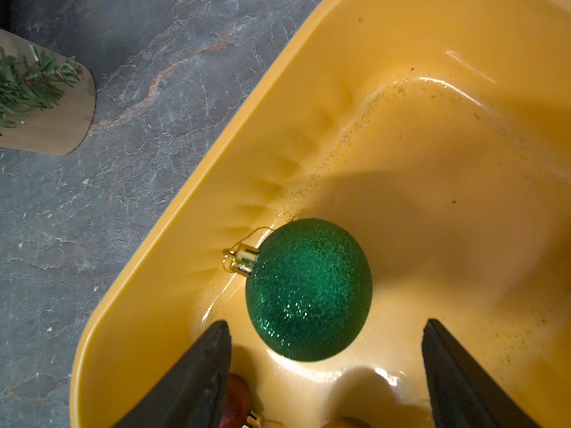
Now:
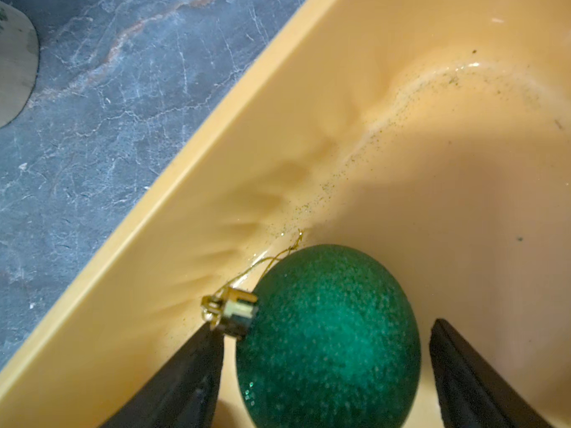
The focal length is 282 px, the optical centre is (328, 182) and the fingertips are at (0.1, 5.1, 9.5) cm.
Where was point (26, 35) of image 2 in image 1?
[86, 81]
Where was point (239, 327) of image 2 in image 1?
[247, 267]
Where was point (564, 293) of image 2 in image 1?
[487, 238]
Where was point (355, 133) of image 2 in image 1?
[332, 135]
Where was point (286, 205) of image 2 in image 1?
[284, 192]
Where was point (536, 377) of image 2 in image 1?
[471, 303]
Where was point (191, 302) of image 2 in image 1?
[217, 270]
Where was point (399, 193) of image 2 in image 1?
[366, 177]
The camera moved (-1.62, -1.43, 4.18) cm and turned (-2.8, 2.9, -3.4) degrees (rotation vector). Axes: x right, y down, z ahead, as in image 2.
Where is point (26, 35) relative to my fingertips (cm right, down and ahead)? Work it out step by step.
Match in image 1: (86, 81)
Lens distortion: small
With the camera's turn undone = (86, 81) rotated by (2.8, -2.9, 3.4) degrees = (62, 44)
Parallax in x = 62 - 26 = 36 px
Pixels from centre = 62 - 328 = -266 px
Depth = (focal length · move right - pixels from centre · move ahead) / parallax = (282 · (-1.62) - (-266) · 4.18) / 36 = (-456.84 - (-1111.88)) / 36 = 655.04 / 36 = 18.2 cm
Right of the camera ≈ -19.6 cm
Down from the camera ≈ -8.9 cm
From the fingertips = (right, down, depth) - fingertips = (-19.6, -8.9, 18.2) - (0.1, 5.1, 9.5) = (-19.7, -14.0, 8.7) cm
If I closed now, would that point be between the fingertips? no
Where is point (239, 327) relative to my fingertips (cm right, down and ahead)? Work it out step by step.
Match in image 1: (247, 267)
Lens distortion: small
With the camera's turn undone = (247, 267) rotated by (2.8, -2.9, 3.4) degrees = (228, 248)
Parallax in y = 248 - 327 = -79 px
Pixels from centre = 248 - 182 = 66 px
Depth = (focal length · move down - pixels from centre · move ahead) / parallax = (282 · (-1.43) - 66 · 4.18) / (-79) = (-403.26 - 275.88) / (-79) = -679.14 / (-79) = 8.6 cm
Right of the camera ≈ -2.7 cm
Down from the camera ≈ 4.1 cm
From the fingertips = (right, down, depth) - fingertips = (-2.7, 4.1, 8.6) - (0.1, 5.1, 9.5) = (-2.8, -1.0, -0.9) cm
If I closed now, would that point be between the fingertips? maybe
